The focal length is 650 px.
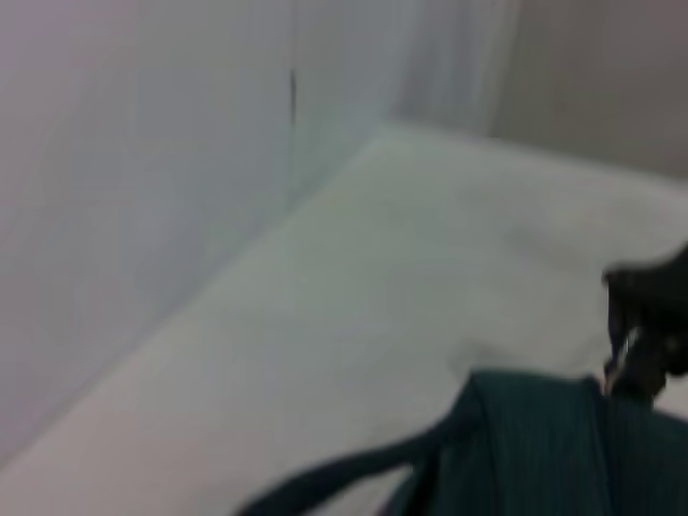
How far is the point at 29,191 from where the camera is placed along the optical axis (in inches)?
13.39

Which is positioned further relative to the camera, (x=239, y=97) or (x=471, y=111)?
(x=471, y=111)

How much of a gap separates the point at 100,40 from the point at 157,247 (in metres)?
0.16

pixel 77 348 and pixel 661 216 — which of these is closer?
pixel 77 348

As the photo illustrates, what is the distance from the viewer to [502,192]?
28.89 inches

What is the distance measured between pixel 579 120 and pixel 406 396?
120.7 centimetres

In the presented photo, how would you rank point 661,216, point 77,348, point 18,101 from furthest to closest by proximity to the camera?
1. point 661,216
2. point 77,348
3. point 18,101

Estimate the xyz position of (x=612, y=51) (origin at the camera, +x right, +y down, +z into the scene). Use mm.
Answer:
(573, -439, 1380)

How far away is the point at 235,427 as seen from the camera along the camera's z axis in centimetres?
44.1

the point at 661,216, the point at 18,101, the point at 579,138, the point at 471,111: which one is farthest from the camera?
the point at 579,138

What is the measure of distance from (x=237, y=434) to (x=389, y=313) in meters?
0.17

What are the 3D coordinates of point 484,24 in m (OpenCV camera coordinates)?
(0.253, -0.408, 1.136)

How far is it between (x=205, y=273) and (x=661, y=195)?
0.52 meters

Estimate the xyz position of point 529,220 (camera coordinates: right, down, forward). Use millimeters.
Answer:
(201, -42, 688)

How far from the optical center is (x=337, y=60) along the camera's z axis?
630mm

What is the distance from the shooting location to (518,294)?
0.58 meters

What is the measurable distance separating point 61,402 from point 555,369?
0.36m

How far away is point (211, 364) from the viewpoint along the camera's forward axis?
1.592 feet

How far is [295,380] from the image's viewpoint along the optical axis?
1.571 ft

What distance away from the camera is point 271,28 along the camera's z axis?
1.643 ft

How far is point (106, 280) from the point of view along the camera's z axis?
0.42 meters

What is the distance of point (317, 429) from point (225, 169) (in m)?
0.21

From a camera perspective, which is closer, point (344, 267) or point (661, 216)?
point (344, 267)
